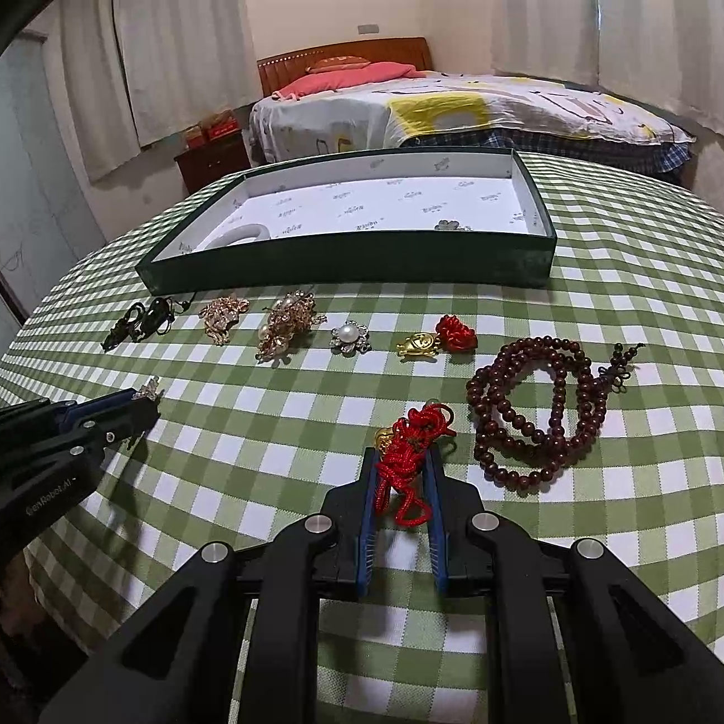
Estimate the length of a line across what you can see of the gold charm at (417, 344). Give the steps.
Real size ≈ 2.0 cm
Edges: (397, 345), (439, 344)
Apparent size = √((439 − 397)² + (345 − 344)²) = 42 px
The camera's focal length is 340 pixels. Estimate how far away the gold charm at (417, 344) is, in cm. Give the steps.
Distance from the camera = focal length × real size ÷ apparent size = 340 × 2.0 ÷ 42 = 16.2 cm
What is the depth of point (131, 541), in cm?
11.2
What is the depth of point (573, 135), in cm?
64.4
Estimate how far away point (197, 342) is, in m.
0.20
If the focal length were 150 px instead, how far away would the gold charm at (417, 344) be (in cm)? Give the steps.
Distance from the camera = focal length × real size ÷ apparent size = 150 × 2.0 ÷ 42 = 7.1 cm
